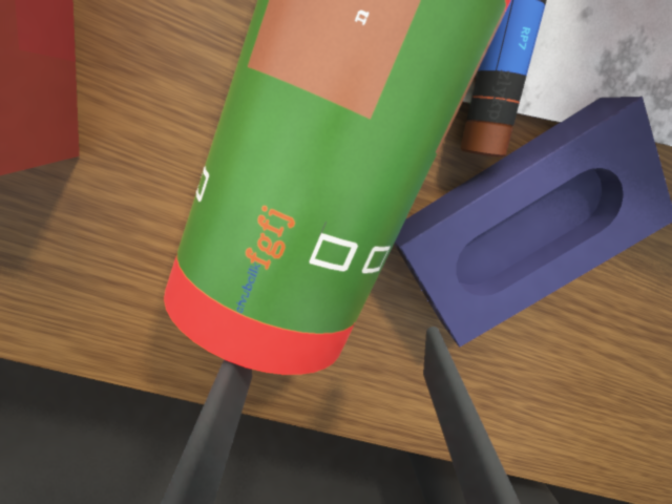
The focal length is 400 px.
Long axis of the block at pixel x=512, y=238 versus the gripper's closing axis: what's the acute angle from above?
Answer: 31°.
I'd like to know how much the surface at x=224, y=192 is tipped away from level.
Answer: 47°.
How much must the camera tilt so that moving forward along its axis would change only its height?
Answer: 21°.
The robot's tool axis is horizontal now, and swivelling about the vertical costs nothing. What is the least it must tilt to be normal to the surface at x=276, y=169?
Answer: 66°.
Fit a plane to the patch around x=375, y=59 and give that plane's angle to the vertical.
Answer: 90°.
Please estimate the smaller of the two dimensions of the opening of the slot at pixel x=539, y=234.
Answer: 3 cm.
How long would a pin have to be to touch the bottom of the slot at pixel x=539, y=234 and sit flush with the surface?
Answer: 1 cm.
